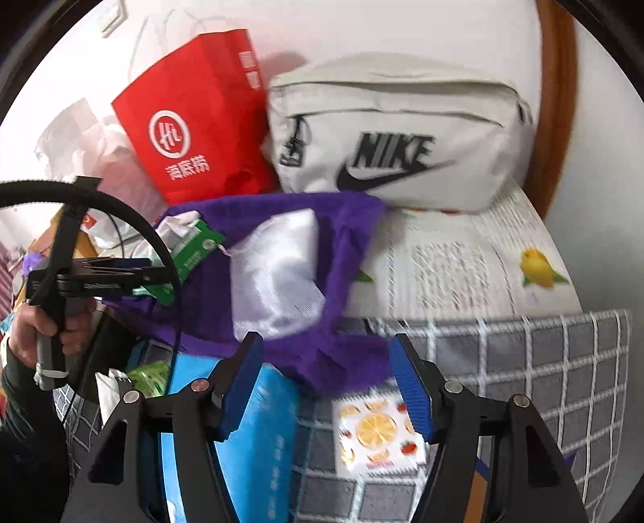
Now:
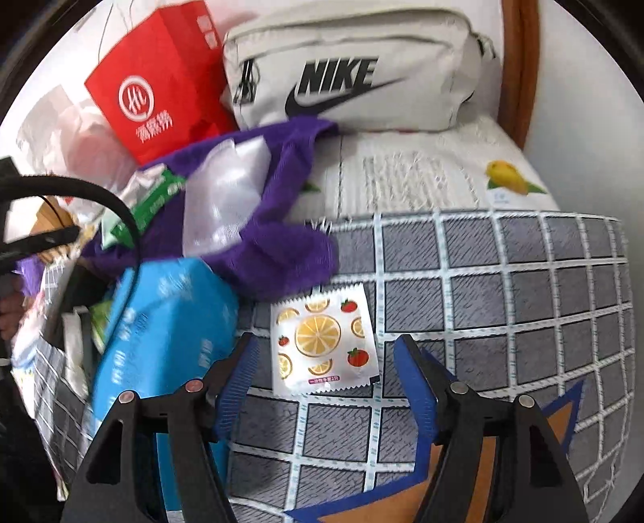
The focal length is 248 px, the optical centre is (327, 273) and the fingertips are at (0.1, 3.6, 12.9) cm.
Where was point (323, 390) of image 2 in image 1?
[378, 472]
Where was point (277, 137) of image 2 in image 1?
[326, 208]
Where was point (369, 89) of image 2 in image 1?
[423, 169]
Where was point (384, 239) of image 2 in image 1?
[437, 348]
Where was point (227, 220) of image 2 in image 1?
[284, 309]
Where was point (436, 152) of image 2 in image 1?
[478, 241]
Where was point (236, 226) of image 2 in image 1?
[295, 318]
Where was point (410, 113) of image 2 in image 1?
[457, 196]
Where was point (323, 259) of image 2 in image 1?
[383, 366]
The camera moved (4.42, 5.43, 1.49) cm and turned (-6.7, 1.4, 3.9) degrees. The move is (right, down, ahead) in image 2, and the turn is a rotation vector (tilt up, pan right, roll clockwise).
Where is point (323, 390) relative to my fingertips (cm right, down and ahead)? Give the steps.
Same point in image 1: (378, 472)
Lens distortion: too large to triangulate
Estimated depth ≈ 13.2 cm
Right of the camera ≈ -0.2 cm
Down from the camera ≈ 6.8 cm
Offset = (right, down, depth) - fingertips = (-0.2, 6.8, 13.2) - (0.1, 3.6, 12.9) = (-0.3, 3.2, 0.3) cm
Between the fingers? no
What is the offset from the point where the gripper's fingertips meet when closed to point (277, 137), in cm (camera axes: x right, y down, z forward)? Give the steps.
Same point in image 1: (326, 208)
Lens distortion: too large to triangulate
Estimated depth ≈ 25.1 cm
Right of the camera ≈ -5.7 cm
Down from the camera ≈ -15.7 cm
Offset = (right, down, depth) - fingertips = (-5.7, -15.7, 25.1) - (0.1, 3.6, 12.9) = (-5.8, -19.3, 12.2) cm
Between the fingers? no
